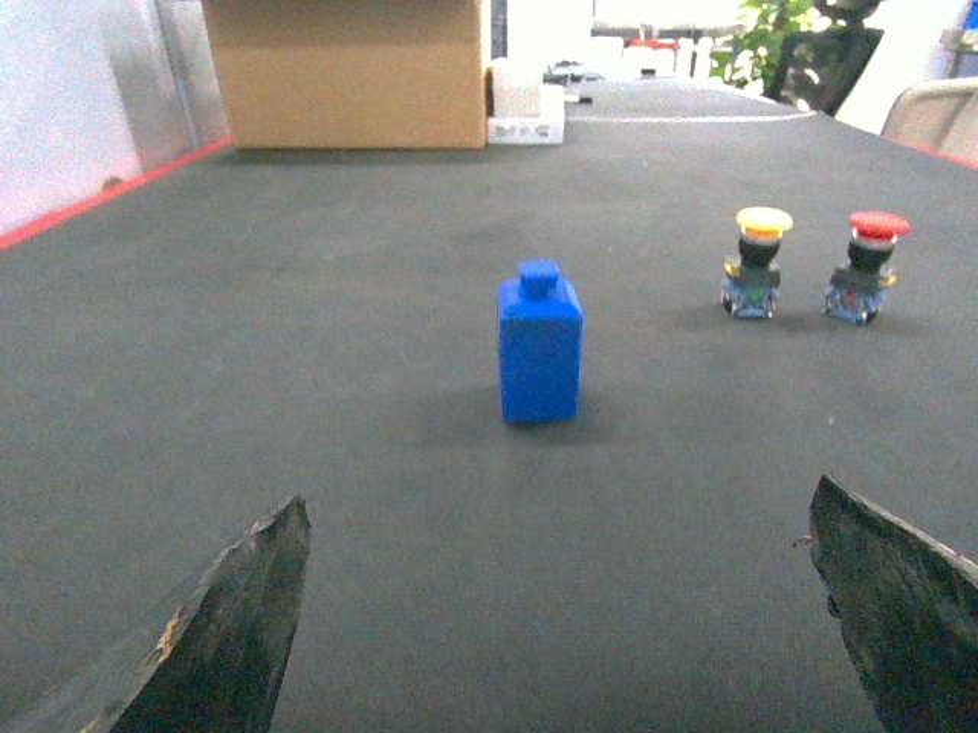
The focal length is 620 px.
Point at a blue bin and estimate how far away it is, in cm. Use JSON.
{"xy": [541, 316], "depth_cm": 34.2}
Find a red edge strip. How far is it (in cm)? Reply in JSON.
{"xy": [28, 229], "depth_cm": 76.3}
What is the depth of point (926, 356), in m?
0.44
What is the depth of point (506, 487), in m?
0.33
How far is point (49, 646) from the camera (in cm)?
25.6
